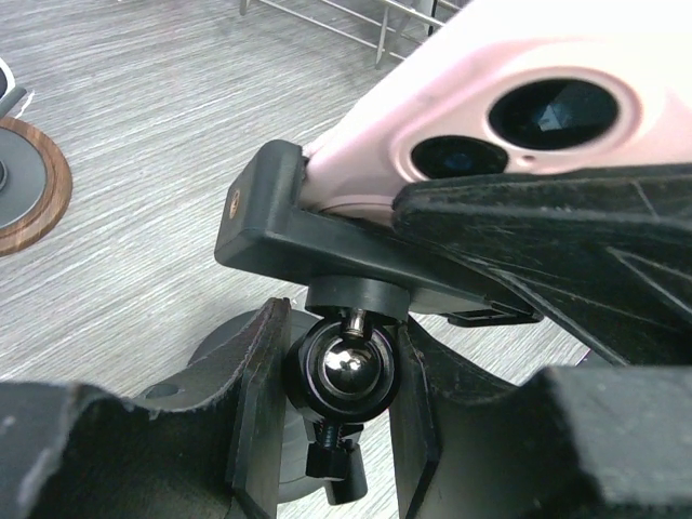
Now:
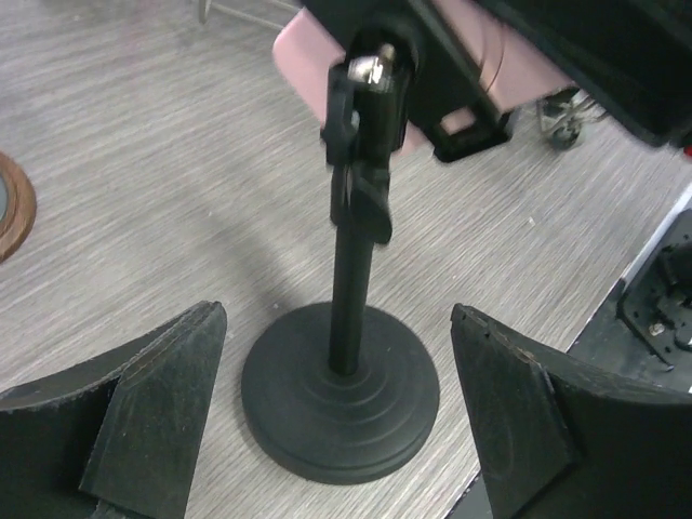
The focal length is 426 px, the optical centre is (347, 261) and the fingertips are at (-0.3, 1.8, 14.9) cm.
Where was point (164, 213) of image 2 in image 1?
[193, 202]
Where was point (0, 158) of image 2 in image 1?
[41, 138]
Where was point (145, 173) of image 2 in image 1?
[177, 161]
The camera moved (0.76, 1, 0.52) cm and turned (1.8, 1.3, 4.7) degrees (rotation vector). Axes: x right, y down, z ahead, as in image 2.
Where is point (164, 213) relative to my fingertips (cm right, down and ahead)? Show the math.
In image 1: (193, 202)
Lens distortion: small
With the camera's turn undone = (193, 202) rotated by (-1.8, -1.3, -4.7) degrees = (179, 228)
Parallax in x = 179 − 164 = 15 px
Pixels from centre = 179 − 347 = -168 px
Depth = (focal length × move right − pixels from centre × move ahead) / parallax = (426 × 0.76 − (-168) × 0.52) / 15 = (323.76 − (-87.36)) / 15 = 411.12 / 15 = 27.4 cm
Right of the camera = (x − centre x) × depth / focal length = (164 − 347) × 27.4 / 426 = -11.8 cm
Down from the camera = (y − centre y) × depth / focal length = (213 − 261) × 27.4 / 426 = -3.1 cm
Offset = (right, down, depth) − fingertips = (-11.8, -3.1, 27.4) − (-0.3, 1.8, 14.9) = (-11.5, -4.9, 12.5) cm
If I closed now, would that point be between the fingertips? no
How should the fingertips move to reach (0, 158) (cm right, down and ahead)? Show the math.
In image 1: (41, 138)
Lens distortion: small
With the camera's turn undone = (41, 138) rotated by (-1.8, -1.3, -4.7) degrees = (20, 176)
Parallax in x = 20 − 0 = 20 px
Pixels from centre = 20 − 347 = -327 px
Depth = (focal length × move right − pixels from centre × move ahead) / parallax = (426 × 0.76 − (-327) × 0.52) / 20 = (323.76 − (-170.04)) / 20 = 493.8 / 20 = 24.7 cm
Right of the camera ≈ -20.4 cm
Down from the camera ≈ -6.1 cm
Offset = (right, down, depth) − fingertips = (-20.4, -6.1, 24.7) − (-0.3, 1.8, 14.9) = (-20.1, -7.9, 9.8) cm
If I closed now, would that point be between the fingertips? no
